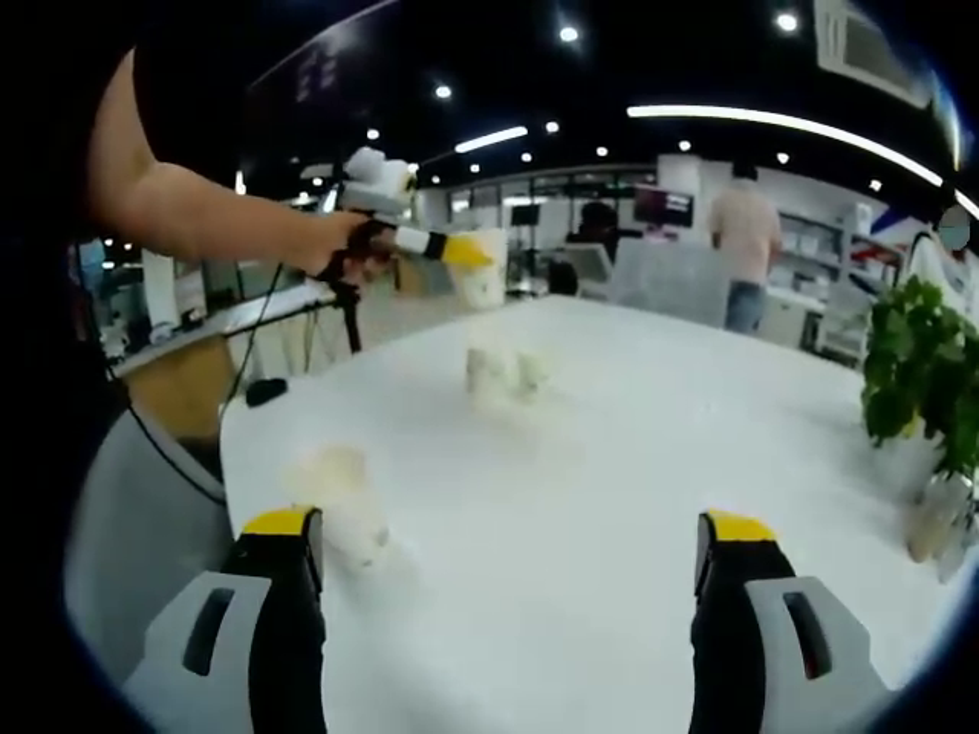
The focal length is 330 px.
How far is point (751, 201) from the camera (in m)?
1.414
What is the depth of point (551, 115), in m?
3.369
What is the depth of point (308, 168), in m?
3.996
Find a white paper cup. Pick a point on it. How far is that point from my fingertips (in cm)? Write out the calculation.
Where the fingertips would meet: pixel (531, 504), depth ≈ 12.8 cm
White paper cup: pixel (481, 286), depth ≈ 33.8 cm
Forward = object depth - fingertip depth = 33.8 - 12.8 = 21.0 cm
Right of the fingertips ≈ -3.6 cm
Down from the fingertips ≈ -14.6 cm
Distance = sqrt(forward^2 + right^2 + down^2) = sqrt(21.0^2 + (-3.6)^2 + (-14.6)^2) = 25.8 cm
